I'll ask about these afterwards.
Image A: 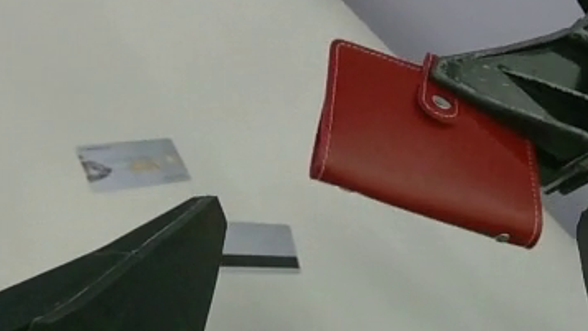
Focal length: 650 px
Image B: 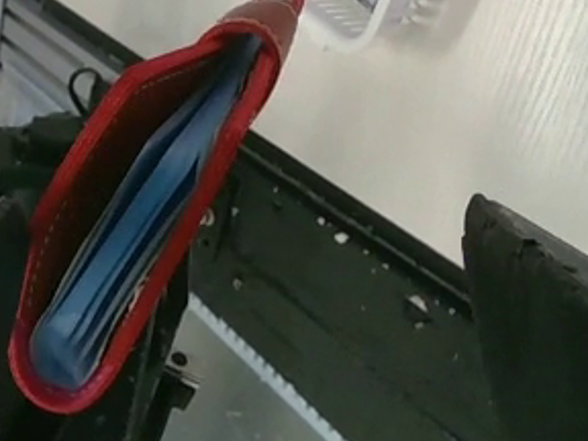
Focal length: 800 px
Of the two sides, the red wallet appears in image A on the right.
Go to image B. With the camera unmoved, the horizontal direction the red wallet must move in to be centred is right.
